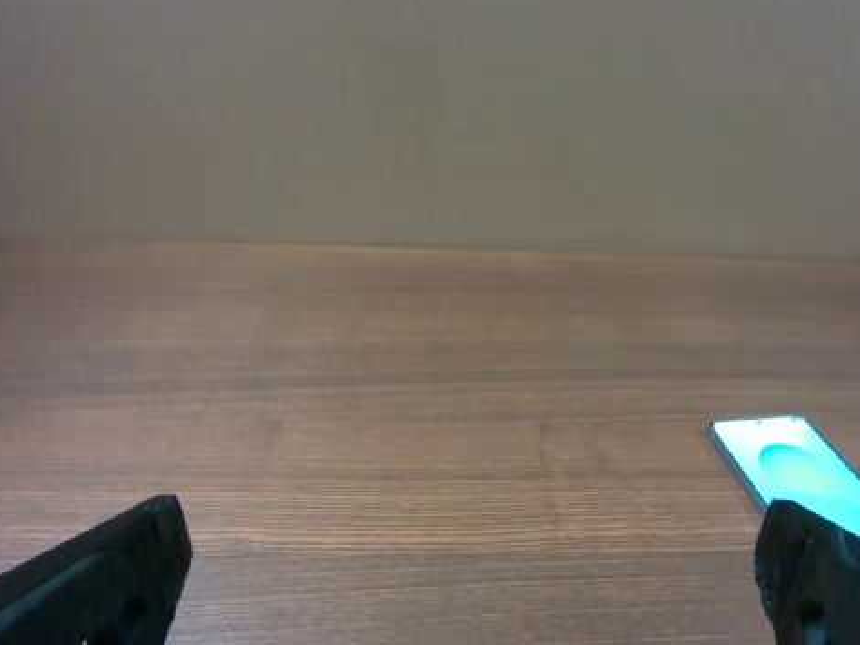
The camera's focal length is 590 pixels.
| gripper tip distance to the phone | 12.7 in |
